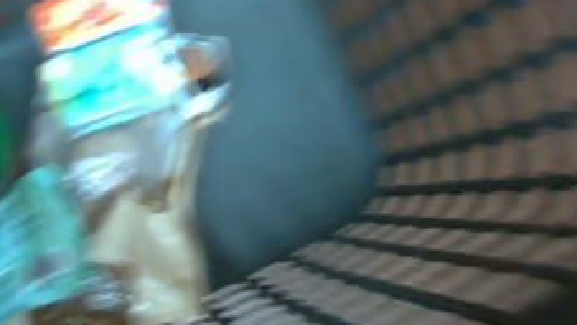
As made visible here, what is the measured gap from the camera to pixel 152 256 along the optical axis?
327mm

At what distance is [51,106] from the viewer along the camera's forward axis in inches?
13.19

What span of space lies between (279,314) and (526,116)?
0.560ft

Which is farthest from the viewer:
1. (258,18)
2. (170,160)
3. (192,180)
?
(258,18)

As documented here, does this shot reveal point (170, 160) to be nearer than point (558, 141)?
No

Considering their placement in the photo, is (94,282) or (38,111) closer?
(94,282)

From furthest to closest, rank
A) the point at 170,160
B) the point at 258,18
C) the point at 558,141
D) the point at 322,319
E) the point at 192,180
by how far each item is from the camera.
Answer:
the point at 258,18 > the point at 192,180 > the point at 170,160 > the point at 558,141 > the point at 322,319

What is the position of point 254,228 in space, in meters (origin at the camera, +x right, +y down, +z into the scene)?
(-0.027, 0.049, 0.402)

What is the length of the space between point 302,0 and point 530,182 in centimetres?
22.5

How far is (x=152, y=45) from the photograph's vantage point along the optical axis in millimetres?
334

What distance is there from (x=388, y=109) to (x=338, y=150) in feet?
0.17

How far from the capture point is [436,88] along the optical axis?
1.184ft

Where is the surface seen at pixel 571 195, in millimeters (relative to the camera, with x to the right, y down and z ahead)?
(134, 16, 280)

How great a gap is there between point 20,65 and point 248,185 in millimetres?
188

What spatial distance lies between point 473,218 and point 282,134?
0.16 m

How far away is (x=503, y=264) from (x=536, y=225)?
0.04 metres

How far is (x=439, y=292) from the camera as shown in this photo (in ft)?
0.81

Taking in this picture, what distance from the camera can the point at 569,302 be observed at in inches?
7.98

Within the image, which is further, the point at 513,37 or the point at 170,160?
the point at 170,160

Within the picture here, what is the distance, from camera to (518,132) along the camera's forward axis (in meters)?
0.32

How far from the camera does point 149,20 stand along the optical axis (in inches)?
13.37

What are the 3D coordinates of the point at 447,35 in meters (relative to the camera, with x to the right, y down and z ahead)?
(0.092, -0.075, 0.337)

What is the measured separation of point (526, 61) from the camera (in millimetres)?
300
